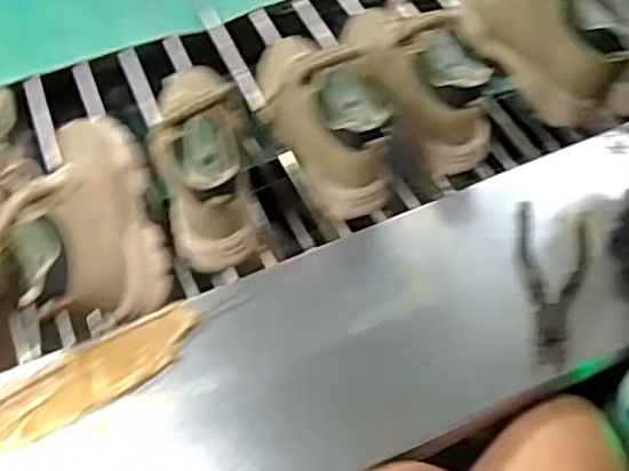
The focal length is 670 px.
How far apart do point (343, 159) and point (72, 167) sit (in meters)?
0.317

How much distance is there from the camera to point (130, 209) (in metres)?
0.782

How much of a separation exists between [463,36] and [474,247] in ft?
1.230

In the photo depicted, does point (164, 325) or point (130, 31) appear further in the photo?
point (130, 31)

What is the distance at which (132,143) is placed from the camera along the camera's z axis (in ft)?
2.720

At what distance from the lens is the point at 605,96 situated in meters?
0.887

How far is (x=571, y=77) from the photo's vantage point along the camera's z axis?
0.853 m

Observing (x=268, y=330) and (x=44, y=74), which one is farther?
(x=44, y=74)

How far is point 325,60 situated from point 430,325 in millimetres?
331

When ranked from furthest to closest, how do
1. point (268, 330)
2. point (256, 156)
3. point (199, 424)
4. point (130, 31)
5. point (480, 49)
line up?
point (256, 156) → point (130, 31) → point (480, 49) → point (268, 330) → point (199, 424)

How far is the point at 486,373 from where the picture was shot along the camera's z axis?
2.183ft

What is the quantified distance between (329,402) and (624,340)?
33.4cm

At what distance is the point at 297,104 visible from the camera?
2.684 ft

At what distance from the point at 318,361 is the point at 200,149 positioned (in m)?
0.259

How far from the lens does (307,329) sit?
2.230ft

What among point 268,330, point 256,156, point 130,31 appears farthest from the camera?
point 256,156

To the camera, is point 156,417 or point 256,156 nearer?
point 156,417

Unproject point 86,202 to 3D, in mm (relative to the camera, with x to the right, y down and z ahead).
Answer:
(-255, -36, 748)

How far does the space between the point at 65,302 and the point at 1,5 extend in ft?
2.420

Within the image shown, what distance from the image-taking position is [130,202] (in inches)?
30.94

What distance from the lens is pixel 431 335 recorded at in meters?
0.678

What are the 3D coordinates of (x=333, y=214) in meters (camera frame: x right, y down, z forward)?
(0.023, -0.026, 0.819)

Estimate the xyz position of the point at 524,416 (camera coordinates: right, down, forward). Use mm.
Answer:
(209, 181, 668)
